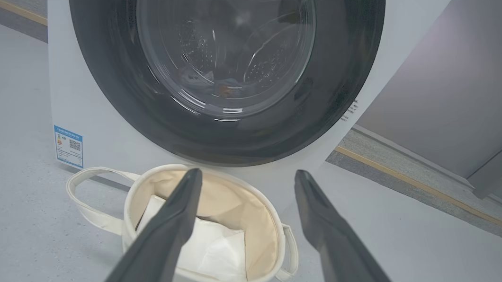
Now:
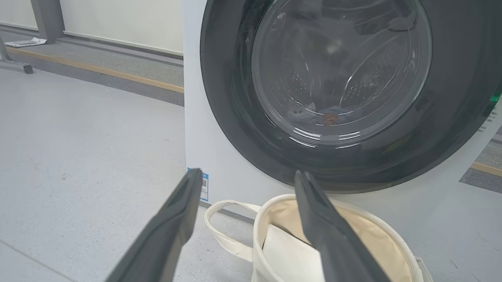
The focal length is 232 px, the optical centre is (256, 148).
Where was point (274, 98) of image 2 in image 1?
[167, 59]
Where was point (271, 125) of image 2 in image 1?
[160, 88]
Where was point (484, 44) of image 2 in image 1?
[355, 44]
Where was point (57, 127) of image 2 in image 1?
out of view
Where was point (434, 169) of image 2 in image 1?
[307, 150]
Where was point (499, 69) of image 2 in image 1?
[362, 69]
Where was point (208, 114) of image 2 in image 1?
[82, 63]
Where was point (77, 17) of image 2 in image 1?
out of view
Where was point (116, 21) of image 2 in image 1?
out of view
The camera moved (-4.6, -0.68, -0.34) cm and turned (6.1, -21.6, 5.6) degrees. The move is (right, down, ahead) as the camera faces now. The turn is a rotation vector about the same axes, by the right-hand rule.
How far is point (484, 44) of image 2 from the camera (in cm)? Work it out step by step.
In image 1: (355, 44)
Lens distortion: too large to triangulate
Estimated depth ~ 29.1 cm
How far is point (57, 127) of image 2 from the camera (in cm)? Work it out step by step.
In image 1: out of view, so can't triangulate
Estimated depth ~ 103.9 cm
